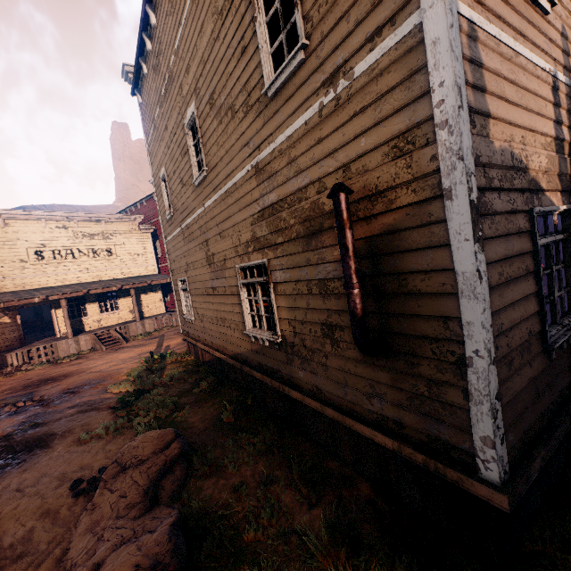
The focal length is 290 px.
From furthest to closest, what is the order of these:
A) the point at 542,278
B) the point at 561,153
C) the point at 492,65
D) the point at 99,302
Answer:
the point at 99,302 → the point at 561,153 → the point at 542,278 → the point at 492,65

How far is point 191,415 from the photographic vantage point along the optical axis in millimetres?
6852

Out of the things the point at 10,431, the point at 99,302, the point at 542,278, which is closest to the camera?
the point at 542,278

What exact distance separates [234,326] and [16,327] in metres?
17.1

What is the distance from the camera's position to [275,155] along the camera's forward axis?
438 centimetres

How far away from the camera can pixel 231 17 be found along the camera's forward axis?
15.6ft

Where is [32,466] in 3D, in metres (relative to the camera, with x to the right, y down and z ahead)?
(-5.13, 3.67, 5.79)

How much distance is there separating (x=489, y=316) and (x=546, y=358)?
148 cm

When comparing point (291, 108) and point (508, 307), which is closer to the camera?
point (508, 307)

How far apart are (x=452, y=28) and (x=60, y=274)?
74.0 ft

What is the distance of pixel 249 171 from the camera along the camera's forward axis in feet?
16.9

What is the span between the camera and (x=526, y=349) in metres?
2.87

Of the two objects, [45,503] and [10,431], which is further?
[10,431]

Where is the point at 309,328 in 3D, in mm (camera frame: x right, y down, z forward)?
(366, 670, 4422)

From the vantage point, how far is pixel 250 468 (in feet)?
15.3

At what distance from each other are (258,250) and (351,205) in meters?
2.45

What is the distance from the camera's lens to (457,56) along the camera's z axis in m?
2.24

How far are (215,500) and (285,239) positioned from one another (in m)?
3.99

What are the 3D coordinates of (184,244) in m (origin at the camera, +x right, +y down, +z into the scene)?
(-3.44, -1.38, 9.69)

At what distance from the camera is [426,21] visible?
7.53ft

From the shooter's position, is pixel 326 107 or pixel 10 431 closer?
pixel 326 107

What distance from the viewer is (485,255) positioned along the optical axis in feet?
8.04

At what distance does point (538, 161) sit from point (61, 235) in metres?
23.3
